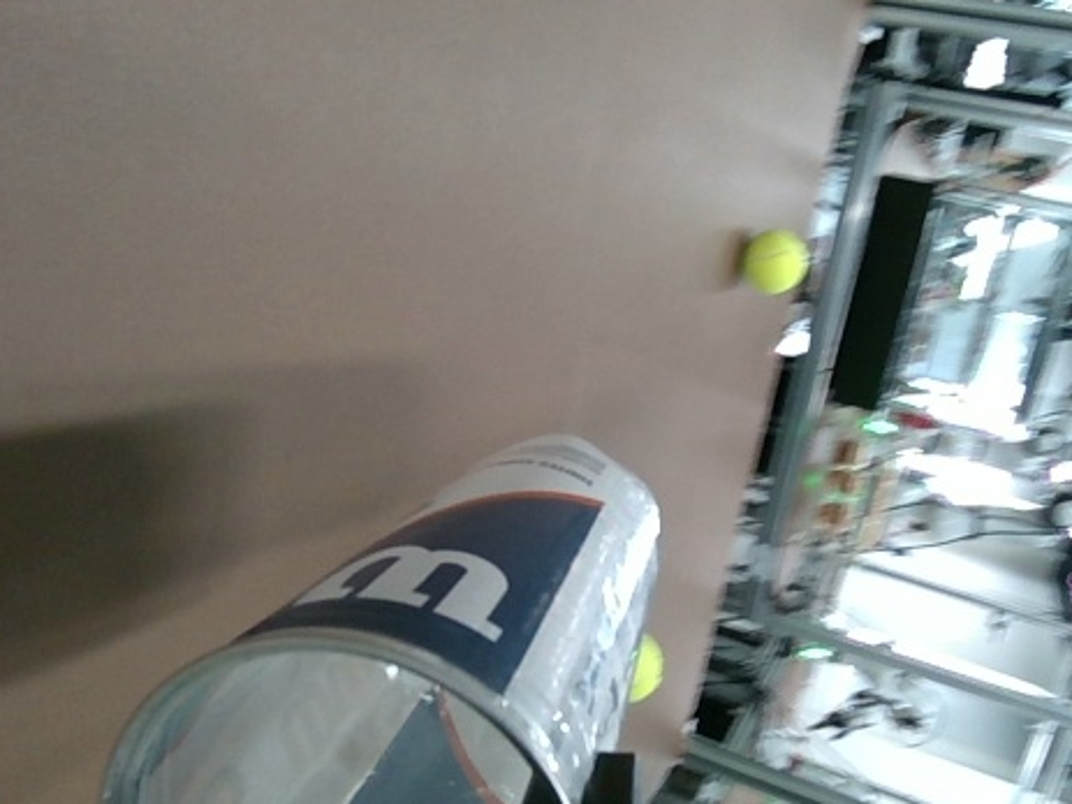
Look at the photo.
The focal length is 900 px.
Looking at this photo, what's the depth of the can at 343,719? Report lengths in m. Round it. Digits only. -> 0.21
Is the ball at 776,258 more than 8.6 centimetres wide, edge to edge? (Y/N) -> N
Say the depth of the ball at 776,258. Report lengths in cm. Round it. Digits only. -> 94
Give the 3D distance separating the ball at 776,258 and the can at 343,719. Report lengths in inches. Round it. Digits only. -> 32
